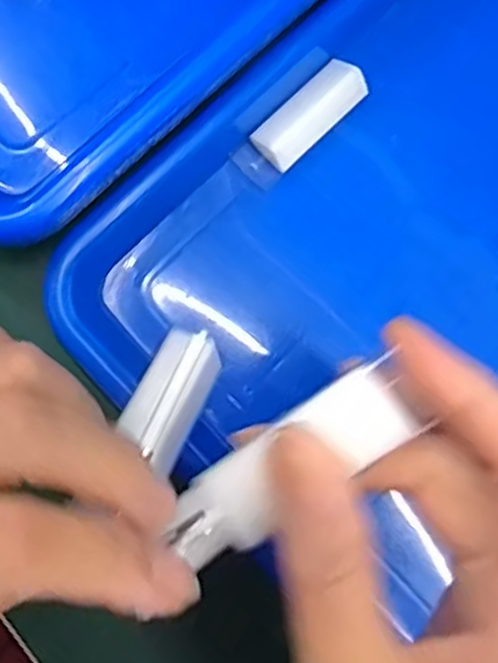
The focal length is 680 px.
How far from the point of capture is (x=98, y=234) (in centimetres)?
26.8

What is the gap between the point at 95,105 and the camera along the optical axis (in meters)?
0.27

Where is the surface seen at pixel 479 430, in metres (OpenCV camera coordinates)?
(0.052, 0.020, 0.184)

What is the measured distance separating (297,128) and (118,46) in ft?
0.28

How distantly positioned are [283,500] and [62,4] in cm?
21.3

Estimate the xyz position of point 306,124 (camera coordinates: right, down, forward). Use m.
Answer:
(0.025, -0.092, 0.295)

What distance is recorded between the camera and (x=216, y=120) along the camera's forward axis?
276 mm

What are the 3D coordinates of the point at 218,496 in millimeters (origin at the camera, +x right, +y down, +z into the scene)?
(-10, 42, 202)

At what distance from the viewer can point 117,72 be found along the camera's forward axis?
27.0 cm

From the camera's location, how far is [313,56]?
0.29 metres

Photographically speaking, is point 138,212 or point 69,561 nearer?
point 69,561

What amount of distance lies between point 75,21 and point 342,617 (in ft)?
0.76

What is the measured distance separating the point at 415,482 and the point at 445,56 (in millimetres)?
227

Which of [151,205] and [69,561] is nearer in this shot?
[69,561]

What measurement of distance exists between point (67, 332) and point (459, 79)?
0.23 meters

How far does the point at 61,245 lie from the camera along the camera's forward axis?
10.45 inches

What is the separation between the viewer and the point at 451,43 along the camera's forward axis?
1.103 ft

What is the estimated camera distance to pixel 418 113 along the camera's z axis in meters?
0.34

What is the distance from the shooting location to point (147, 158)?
271mm

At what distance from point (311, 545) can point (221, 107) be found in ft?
0.56
